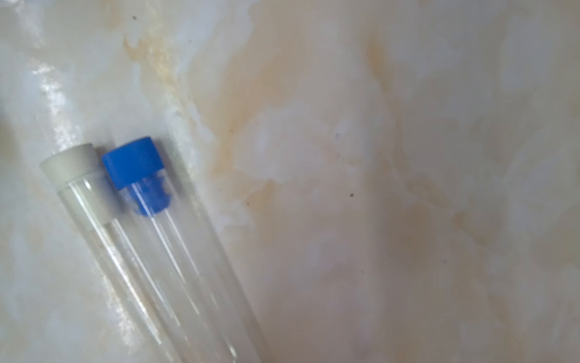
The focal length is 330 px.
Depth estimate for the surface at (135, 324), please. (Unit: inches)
4.3
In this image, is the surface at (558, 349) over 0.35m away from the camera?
No.
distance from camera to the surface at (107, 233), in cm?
10.4
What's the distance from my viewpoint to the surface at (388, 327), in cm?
12.5
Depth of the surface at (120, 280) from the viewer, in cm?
10.6
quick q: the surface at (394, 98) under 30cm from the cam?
Yes.
